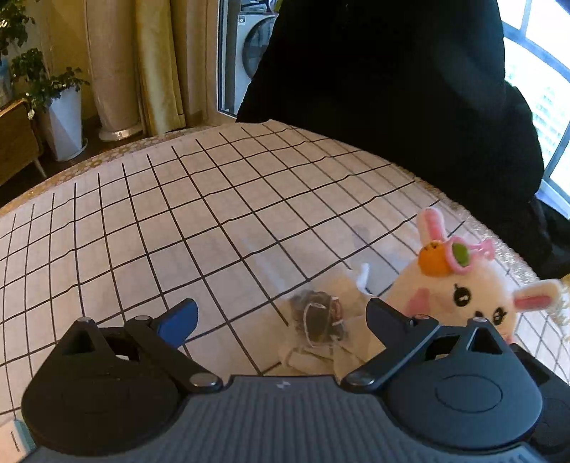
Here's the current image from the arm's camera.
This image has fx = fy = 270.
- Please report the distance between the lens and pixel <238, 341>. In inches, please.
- 7.3 in
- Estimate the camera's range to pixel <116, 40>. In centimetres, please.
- 85.6 cm
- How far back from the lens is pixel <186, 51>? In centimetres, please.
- 102.7 cm
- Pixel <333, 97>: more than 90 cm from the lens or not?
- no
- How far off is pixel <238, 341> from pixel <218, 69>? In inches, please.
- 54.7 in
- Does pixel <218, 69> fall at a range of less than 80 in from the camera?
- yes
